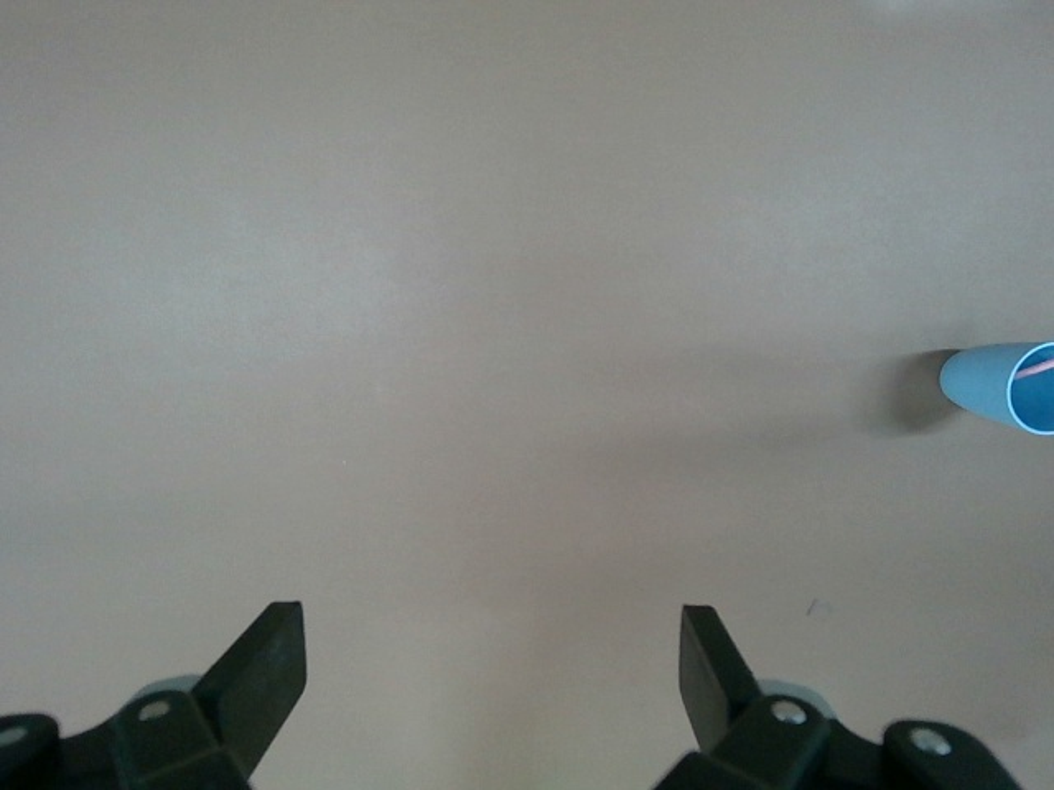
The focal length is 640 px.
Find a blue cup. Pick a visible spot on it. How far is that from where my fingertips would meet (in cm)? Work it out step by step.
Where the fingertips would meet: at (492, 643), depth ~ 16.4 cm
Blue cup: at (979, 382), depth ~ 56.4 cm
Forward = object depth - fingertip depth = 56.4 - 16.4 = 40.0 cm
Right of the fingertips ~ 40.9 cm
Down from the fingertips ~ -8.0 cm
Total distance = sqrt(forward**2 + right**2 + down**2) = sqrt(40.0**2 + 40.9**2 + (-8.0)**2) = 57.8 cm
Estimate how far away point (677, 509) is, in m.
0.641
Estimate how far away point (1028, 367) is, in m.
0.582
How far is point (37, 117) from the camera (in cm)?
56.9
